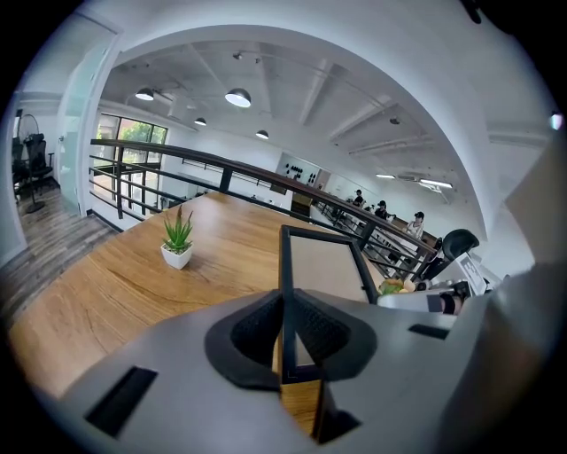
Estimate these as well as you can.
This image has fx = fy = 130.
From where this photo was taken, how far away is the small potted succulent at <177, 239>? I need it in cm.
21.8 cm
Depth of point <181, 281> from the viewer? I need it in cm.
21.3 cm
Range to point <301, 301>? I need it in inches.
3.7 in
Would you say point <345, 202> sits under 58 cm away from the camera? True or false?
false
